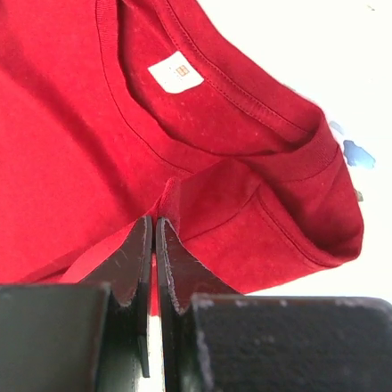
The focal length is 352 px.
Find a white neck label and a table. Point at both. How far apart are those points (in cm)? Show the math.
White neck label: pixel (176, 73), depth ≈ 21.6 cm
Table: pixel (329, 18), depth ≈ 18.2 cm
Offset across the image ≈ 8.1 cm
Depth offset = 21.6 − 18.2 = 3.4 cm
Total distance = √(offset across the image² + depth offset²) = √(8.1² + 3.4²) = 8.8 cm
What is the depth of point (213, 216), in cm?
23.0
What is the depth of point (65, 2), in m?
0.249
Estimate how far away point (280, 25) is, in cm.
19.4
